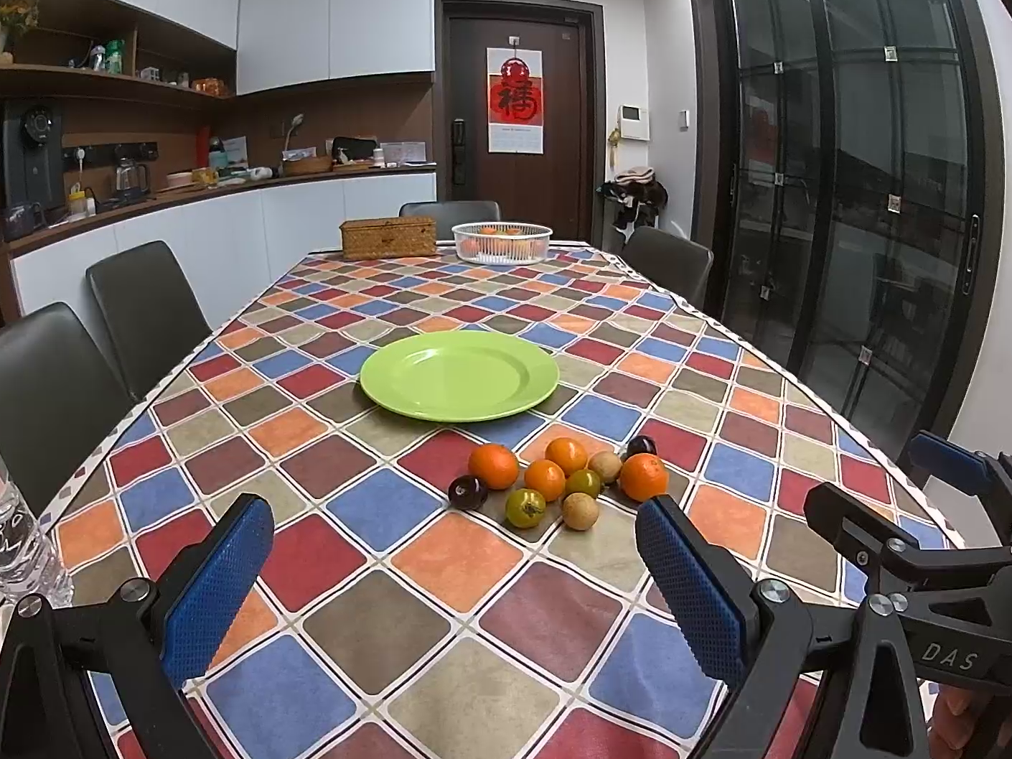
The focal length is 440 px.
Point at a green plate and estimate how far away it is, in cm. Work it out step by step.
Position in the image: (441, 375)
Endpoints: (360, 376), (558, 376)
Size in the image = 558 - 360 = 198 px
Actual size ~ 21.8 cm
Depth = focal length * actual size / size in the image = 440 * 21.8 / 198 = 48.4 cm
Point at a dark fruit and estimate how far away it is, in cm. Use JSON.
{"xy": [469, 492], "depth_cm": 31.4}
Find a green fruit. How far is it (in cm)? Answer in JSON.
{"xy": [525, 505], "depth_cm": 29.6}
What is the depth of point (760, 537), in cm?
26.7
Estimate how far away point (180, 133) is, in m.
1.711
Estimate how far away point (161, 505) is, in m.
0.311
